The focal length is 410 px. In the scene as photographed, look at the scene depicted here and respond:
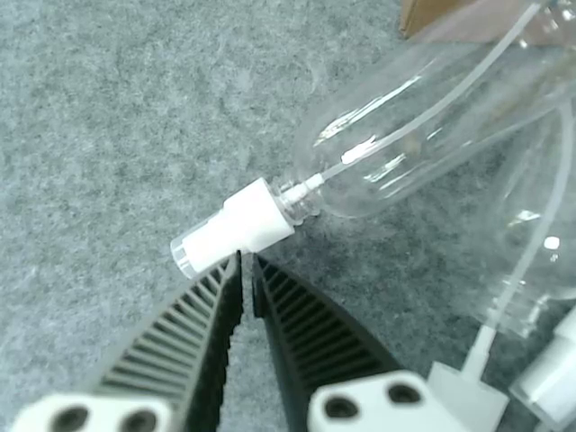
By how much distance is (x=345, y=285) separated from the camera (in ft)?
0.47

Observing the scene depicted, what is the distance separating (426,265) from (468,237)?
0.02 meters

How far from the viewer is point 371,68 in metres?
0.15

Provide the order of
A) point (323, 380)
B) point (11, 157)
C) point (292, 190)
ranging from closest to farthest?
1. point (323, 380)
2. point (292, 190)
3. point (11, 157)

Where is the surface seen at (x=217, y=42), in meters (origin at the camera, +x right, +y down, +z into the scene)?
(-0.028, -0.071, 0.164)

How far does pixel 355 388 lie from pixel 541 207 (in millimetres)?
103

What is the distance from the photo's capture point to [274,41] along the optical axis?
16.1cm

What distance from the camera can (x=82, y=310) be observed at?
0.497ft

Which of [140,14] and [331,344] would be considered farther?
[140,14]

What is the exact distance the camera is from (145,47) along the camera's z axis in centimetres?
16.7

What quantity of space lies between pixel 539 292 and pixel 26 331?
182mm

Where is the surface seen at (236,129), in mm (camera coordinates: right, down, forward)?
(-20, -35, 157)

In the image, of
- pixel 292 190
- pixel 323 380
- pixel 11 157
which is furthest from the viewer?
pixel 11 157

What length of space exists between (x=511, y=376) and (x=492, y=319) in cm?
2.0

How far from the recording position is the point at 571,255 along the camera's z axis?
135 millimetres

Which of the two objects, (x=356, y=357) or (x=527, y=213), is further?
(x=527, y=213)

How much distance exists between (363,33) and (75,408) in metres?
0.15

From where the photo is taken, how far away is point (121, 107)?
164 mm

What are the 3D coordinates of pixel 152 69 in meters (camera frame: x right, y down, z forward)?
(-0.055, -0.061, 0.165)

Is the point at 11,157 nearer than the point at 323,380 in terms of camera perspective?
No

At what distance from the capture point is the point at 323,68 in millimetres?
157

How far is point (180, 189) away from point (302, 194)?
53 millimetres

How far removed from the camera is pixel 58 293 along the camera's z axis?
154 millimetres
